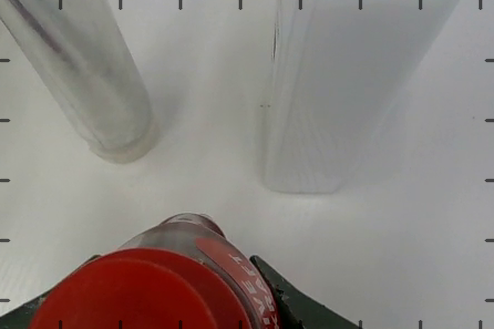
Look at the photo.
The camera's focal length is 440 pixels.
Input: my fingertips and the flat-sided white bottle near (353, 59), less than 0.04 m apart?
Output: no
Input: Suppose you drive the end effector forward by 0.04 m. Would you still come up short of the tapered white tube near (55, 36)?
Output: yes
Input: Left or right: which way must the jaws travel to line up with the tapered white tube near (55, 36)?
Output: left
